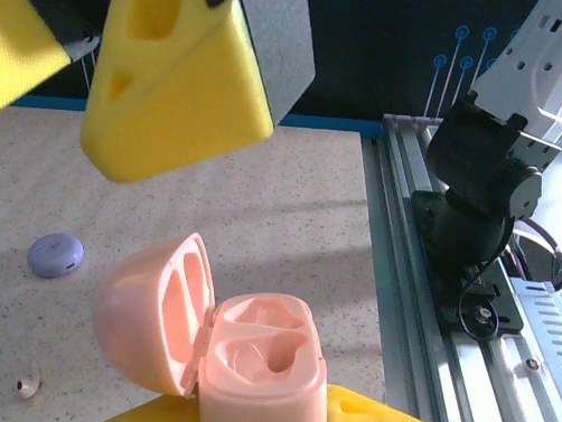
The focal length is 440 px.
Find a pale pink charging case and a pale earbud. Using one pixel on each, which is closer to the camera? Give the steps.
Pale pink charging case: pixel (251, 353), depth ≈ 7.2 cm
Pale earbud: pixel (27, 386), depth ≈ 31.0 cm
Comparison: 7.2 < 31.0
Closer to the camera: pale pink charging case
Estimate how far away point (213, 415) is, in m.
0.06
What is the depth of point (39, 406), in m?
0.31
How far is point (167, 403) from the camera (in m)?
0.08
